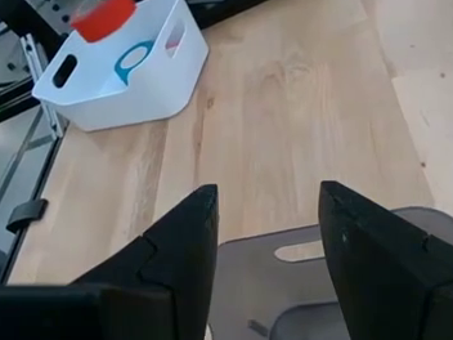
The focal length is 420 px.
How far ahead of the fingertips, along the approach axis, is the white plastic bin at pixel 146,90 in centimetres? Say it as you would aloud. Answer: Thirty-four centimetres
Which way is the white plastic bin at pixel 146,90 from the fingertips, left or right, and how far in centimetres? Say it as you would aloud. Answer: Ten centimetres to the left
